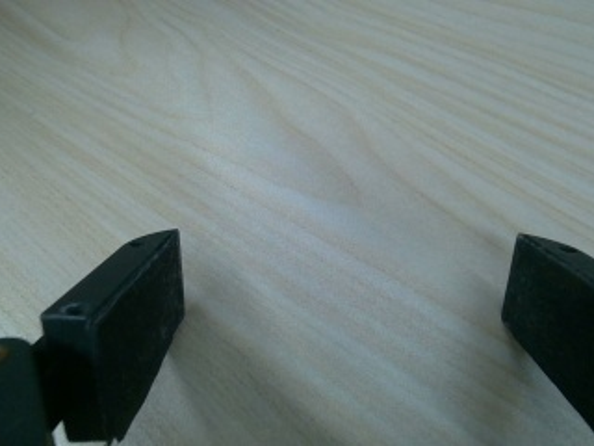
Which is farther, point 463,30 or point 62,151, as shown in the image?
point 463,30

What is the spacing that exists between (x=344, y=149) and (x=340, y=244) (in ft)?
0.109

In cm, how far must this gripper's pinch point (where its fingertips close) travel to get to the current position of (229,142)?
5.1

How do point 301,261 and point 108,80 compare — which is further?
point 108,80

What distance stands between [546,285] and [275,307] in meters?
0.061

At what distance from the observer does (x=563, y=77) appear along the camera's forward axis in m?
0.140

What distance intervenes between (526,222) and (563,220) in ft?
0.035

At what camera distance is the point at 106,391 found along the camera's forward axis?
0.197 ft

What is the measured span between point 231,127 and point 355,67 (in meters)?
0.051

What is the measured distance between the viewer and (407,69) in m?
0.144

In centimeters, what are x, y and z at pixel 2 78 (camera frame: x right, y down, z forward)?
(-10.8, -5.3, 14.8)

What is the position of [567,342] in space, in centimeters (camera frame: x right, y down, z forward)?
(4.8, 2.1, 7.0)

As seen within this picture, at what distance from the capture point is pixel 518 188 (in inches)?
4.67

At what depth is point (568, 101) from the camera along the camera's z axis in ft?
0.441

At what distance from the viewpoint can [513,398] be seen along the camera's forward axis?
9.1 cm

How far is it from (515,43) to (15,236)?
0.180 meters

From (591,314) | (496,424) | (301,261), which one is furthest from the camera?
(301,261)

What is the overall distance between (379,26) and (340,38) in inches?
0.65

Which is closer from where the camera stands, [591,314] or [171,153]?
[591,314]

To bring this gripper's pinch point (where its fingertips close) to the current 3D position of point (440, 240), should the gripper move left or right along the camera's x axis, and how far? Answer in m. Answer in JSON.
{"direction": "right", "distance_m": 0.029}

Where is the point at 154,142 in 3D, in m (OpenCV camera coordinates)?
(-0.046, -0.026, 0.131)

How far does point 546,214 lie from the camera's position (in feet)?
0.374

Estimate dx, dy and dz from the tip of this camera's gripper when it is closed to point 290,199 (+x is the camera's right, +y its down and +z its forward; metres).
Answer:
(-0.013, -0.015, 0.007)

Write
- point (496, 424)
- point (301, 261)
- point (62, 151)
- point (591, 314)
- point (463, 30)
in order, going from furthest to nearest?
point (463, 30) > point (62, 151) > point (301, 261) > point (496, 424) > point (591, 314)

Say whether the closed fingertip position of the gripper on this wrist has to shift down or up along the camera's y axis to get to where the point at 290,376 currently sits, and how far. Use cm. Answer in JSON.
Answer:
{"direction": "down", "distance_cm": 2.8}

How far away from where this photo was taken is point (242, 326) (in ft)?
0.333

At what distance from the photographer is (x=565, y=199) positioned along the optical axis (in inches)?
4.58
